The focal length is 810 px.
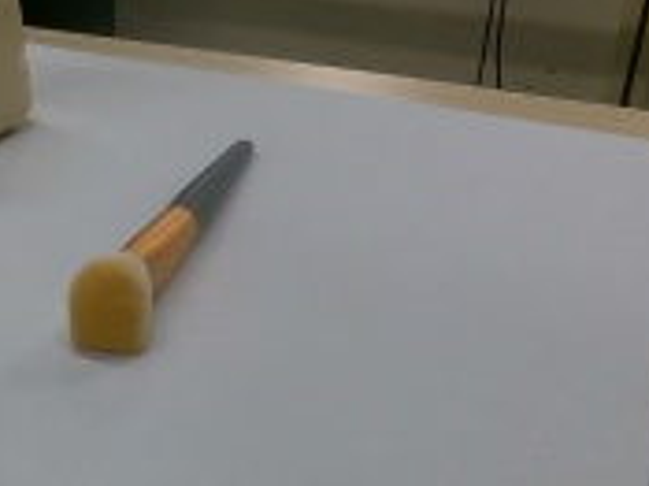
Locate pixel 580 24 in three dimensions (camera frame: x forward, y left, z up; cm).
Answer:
(146.5, -41.4, 36.0)

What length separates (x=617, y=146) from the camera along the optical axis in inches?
16.49

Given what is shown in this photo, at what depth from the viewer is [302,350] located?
265 millimetres

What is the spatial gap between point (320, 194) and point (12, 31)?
18.6 centimetres

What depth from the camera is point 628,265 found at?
1.050 feet

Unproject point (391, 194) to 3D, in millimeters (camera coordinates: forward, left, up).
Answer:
(367, -27, 21)

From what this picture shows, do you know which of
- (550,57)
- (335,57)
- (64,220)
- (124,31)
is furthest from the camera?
(124,31)

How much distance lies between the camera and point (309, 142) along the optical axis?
0.420m

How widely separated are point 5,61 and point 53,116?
0.171 ft

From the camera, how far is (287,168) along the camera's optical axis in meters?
0.392

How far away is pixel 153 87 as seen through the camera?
49.6 cm

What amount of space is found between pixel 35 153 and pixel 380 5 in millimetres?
1249

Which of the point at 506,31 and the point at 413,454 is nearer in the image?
the point at 413,454

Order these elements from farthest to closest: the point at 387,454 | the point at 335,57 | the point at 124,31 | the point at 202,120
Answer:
the point at 124,31 → the point at 335,57 → the point at 202,120 → the point at 387,454

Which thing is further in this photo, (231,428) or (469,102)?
(469,102)

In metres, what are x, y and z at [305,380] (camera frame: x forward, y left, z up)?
(0.252, 0.006, -0.043)

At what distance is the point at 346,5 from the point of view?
62.46 inches

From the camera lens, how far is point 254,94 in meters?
0.482

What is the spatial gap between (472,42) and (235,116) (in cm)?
116.4

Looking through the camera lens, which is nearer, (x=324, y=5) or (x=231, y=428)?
(x=231, y=428)

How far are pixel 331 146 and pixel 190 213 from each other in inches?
4.58

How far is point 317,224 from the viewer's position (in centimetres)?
34.3

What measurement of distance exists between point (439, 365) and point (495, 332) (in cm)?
2.8
